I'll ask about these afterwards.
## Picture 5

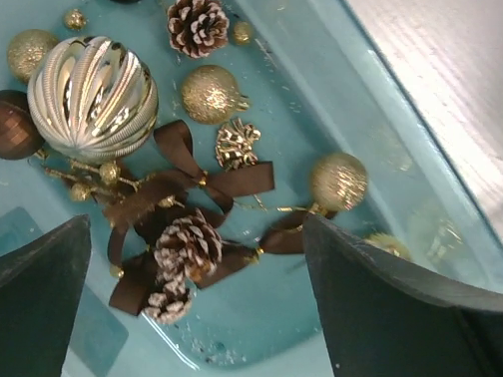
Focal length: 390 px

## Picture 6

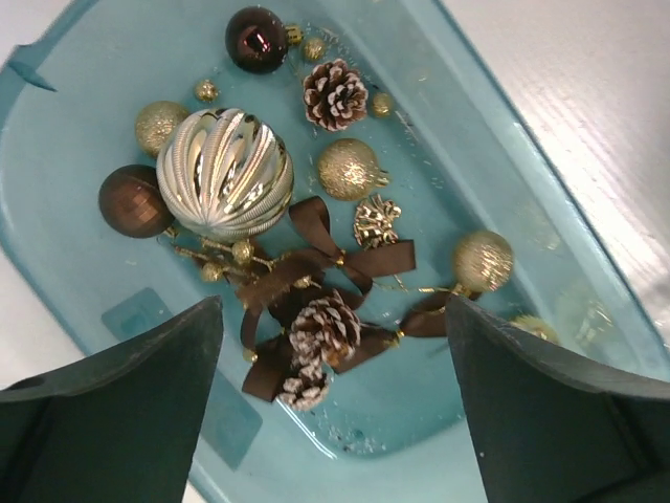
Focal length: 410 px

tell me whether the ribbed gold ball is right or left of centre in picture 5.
left
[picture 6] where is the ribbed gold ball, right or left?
left
